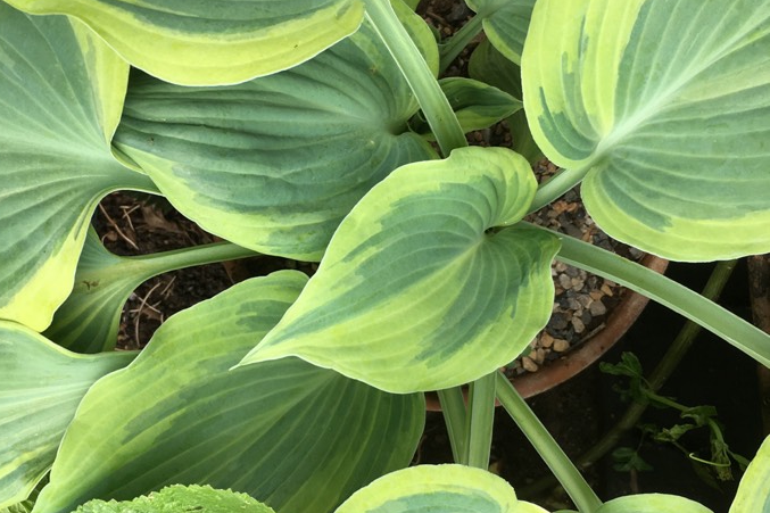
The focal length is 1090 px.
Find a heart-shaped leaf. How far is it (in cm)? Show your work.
Location: (232, 418)
Opposite edges: (68, 428), (423, 411)
Size in pixels = sqrt((423 - 68)^2 + (428 - 411)^2) = 355 px
Physical size ≈ 18.3 cm
Depth = focal length * physical size / size in pixels = 1090 * 18.3 / 355 = 56.2 cm
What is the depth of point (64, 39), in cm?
53.2
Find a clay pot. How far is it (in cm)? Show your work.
Location: (584, 347)
Opposite edges: (427, 408), (668, 263)
Size in pixels = sqrt((668 - 427)^2 + (408 - 263)^2) = 281 px
Physical size ≈ 17.6 cm
Depth = focal length * physical size / size in pixels = 1090 * 17.6 / 281 = 68.3 cm
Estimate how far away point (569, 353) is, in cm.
69.3
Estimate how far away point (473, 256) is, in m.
0.536
